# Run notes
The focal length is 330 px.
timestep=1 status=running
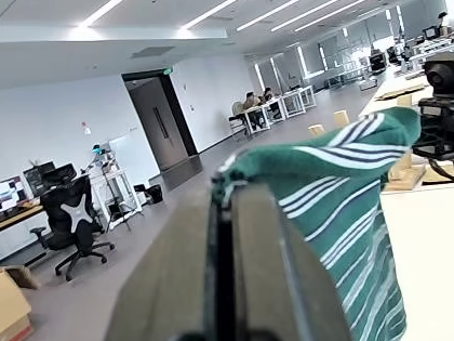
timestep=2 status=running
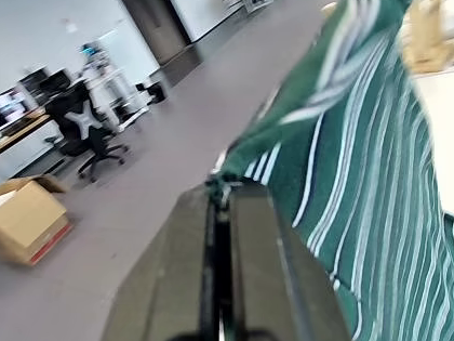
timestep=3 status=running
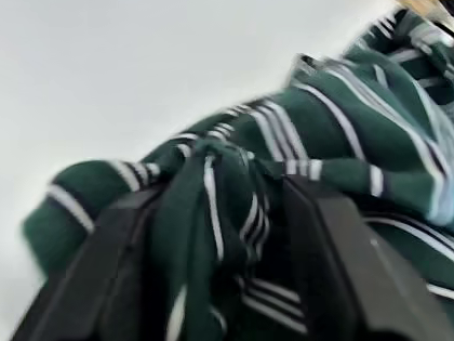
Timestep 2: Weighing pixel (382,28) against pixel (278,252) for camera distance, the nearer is pixel (278,252).
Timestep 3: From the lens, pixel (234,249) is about 8.7 centimetres away.
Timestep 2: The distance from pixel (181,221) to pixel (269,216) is 1.9 centimetres.
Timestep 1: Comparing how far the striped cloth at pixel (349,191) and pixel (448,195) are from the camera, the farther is pixel (448,195).
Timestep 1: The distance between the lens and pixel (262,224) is 7.0 centimetres.
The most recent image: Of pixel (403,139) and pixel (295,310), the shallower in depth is pixel (295,310).
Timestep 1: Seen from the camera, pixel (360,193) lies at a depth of 14.4 centimetres.
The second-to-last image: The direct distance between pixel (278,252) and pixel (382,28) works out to 10.3 centimetres.
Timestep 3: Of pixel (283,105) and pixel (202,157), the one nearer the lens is pixel (202,157).
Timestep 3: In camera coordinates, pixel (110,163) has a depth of 9.0 centimetres.
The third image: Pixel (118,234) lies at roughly 6.6 centimetres from the camera.
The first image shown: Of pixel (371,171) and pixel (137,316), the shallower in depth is pixel (137,316).
